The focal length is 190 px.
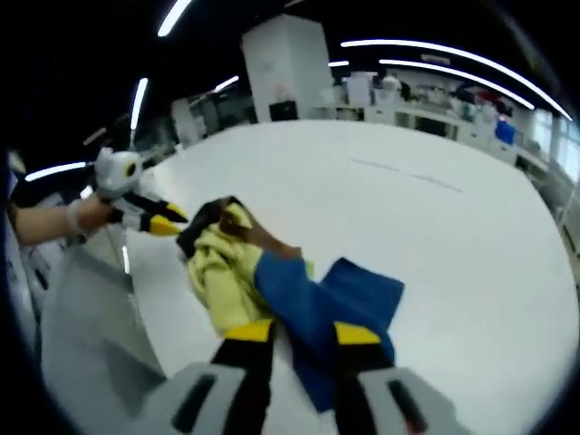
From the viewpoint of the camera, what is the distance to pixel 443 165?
40.9cm

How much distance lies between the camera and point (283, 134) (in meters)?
0.847

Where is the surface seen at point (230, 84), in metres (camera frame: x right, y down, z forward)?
(-1.829, -4.008, 3.713)

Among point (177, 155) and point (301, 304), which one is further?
point (177, 155)

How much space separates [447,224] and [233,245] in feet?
1.050

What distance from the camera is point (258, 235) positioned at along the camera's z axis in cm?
19.6

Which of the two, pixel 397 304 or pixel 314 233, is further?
pixel 314 233

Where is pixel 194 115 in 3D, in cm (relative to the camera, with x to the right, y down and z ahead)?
(-309.9, -351.0, 422.7)

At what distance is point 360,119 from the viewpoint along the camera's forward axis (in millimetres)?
2648

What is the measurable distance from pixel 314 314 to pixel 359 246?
13.0 centimetres

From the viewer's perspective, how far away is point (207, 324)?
181 millimetres

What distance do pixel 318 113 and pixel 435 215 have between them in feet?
9.840

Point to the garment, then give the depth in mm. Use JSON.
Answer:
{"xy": [313, 304], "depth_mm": 146}

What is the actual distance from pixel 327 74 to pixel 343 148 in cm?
307.2

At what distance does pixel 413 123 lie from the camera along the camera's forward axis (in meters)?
2.380

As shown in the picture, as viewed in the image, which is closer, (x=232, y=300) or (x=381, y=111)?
(x=232, y=300)

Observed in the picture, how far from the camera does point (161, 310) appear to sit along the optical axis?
0.197 meters

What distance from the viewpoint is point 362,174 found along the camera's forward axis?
397mm
